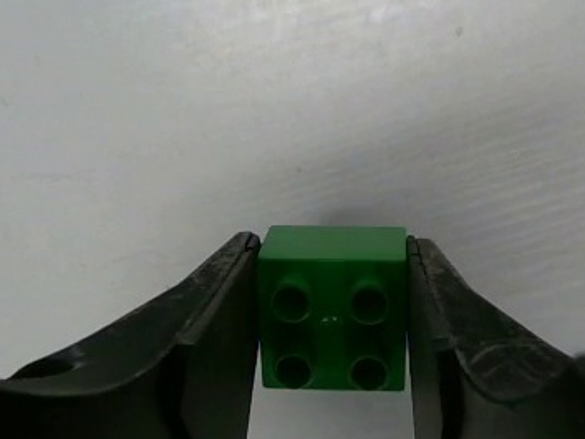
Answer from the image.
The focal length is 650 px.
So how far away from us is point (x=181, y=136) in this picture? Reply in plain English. About 208 millimeters from the camera.
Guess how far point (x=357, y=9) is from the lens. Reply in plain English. It's roughly 191 millimeters from the lens.
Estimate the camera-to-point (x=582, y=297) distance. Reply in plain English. 204 millimeters.
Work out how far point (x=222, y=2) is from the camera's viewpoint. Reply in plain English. Roughly 196 millimeters.
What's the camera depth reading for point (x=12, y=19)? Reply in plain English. The camera is 206 millimeters from point (x=12, y=19).
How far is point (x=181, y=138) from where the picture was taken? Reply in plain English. Maybe 209 millimeters.
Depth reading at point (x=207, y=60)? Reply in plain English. 201 millimeters from the camera.
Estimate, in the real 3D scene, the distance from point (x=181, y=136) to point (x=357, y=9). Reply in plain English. About 68 millimeters apart.
